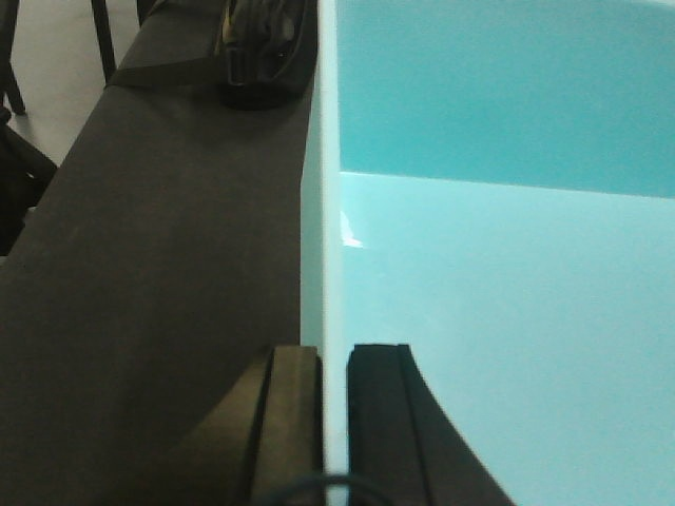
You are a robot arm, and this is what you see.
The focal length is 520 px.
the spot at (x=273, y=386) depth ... 8.9 cm
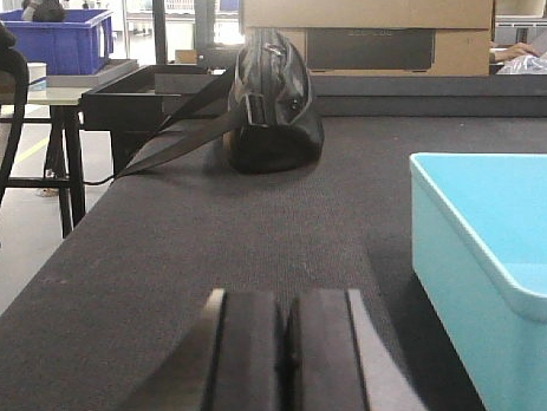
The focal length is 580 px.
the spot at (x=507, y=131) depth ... 97.5 cm
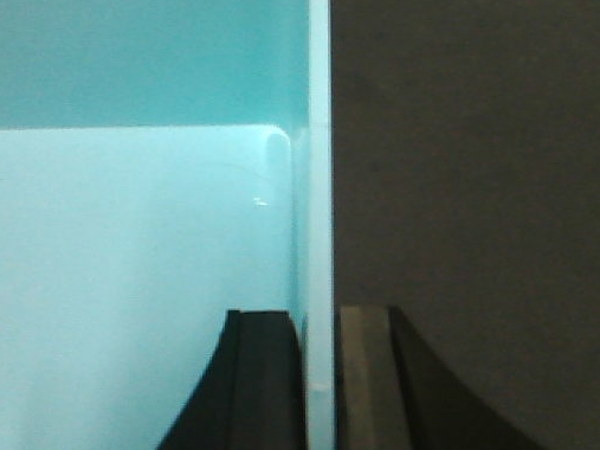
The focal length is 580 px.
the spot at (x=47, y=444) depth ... 20.9 cm
